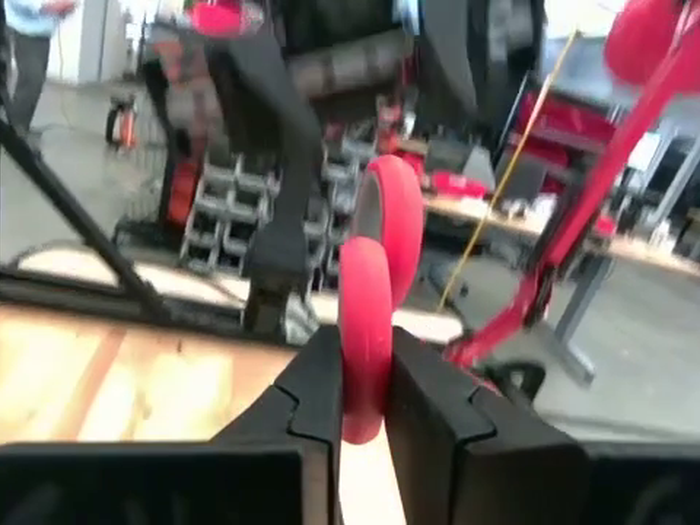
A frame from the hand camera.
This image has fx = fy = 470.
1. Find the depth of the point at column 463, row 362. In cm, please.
56 centimeters.
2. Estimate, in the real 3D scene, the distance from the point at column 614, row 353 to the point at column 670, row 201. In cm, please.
288 centimeters.
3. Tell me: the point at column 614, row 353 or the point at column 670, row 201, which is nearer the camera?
The point at column 614, row 353.
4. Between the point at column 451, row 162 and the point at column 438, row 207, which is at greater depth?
The point at column 451, row 162.
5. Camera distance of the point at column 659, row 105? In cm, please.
32 centimeters.
